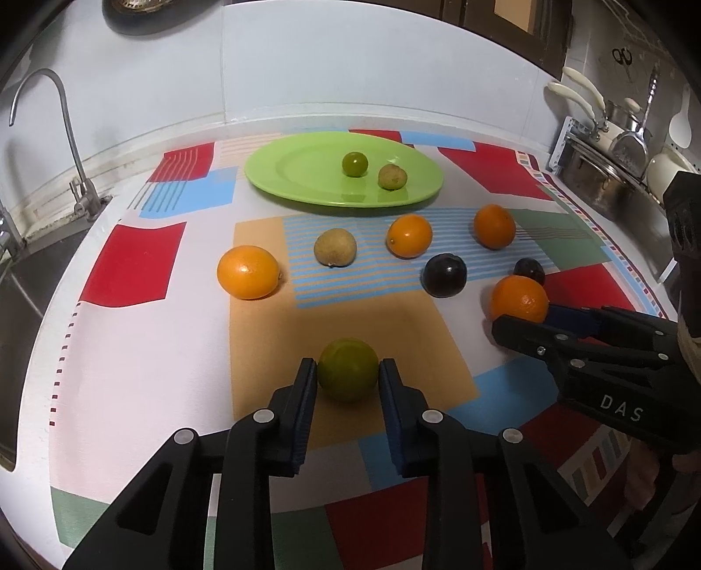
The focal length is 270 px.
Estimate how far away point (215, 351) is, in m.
0.134
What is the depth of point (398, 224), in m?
0.181
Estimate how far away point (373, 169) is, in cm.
28.7
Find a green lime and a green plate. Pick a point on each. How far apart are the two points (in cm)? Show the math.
Green lime: pixel (349, 365), depth ≈ 10.9 cm
Green plate: pixel (298, 167), depth ≈ 27.7 cm
Difference across the image ≈ 18.5 cm
Depth difference = 27.7 − 10.9 = 16.8 cm
Distance = √(difference across the image² + depth difference²) = √(18.5² + 16.8²) = 25.0 cm
